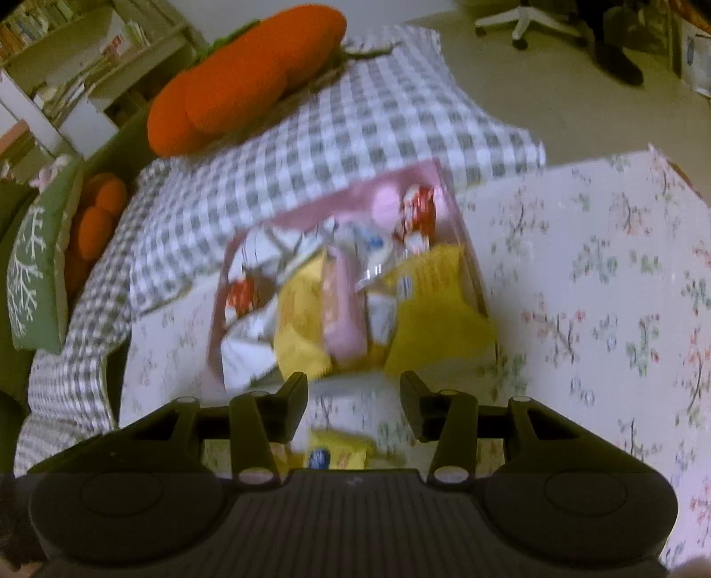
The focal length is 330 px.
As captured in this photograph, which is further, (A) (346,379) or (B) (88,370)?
(B) (88,370)

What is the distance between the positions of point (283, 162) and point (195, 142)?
0.172m

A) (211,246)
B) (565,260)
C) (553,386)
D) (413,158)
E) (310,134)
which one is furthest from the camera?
(211,246)

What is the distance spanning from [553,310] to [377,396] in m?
0.155

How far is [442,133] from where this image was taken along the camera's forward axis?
298 millimetres

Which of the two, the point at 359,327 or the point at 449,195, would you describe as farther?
the point at 449,195

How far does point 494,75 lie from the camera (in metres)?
0.962

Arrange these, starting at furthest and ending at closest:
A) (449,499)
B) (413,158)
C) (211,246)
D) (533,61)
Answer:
1. (533,61)
2. (211,246)
3. (413,158)
4. (449,499)

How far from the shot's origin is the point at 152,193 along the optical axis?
0.570 metres

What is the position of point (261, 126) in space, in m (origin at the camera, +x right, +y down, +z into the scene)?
(-0.134, -0.256, 0.420)

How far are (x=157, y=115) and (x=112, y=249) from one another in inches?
11.06

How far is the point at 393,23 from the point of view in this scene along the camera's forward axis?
1.429m

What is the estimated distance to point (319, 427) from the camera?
10.32 inches

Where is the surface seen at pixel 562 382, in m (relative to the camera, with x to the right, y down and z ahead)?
(0.150, 0.057, 0.197)

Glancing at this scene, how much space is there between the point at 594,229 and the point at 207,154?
54.4cm

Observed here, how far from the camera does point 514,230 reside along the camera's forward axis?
10.62 inches

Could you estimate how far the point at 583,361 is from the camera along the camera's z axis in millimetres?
196

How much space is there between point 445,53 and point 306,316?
158.1 cm

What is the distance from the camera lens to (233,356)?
0.913ft

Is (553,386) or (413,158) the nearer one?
(553,386)

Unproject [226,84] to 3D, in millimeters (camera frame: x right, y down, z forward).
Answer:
(-159, -274, 328)

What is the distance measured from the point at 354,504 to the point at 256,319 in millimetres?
263

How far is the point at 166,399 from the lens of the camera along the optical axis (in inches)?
13.82
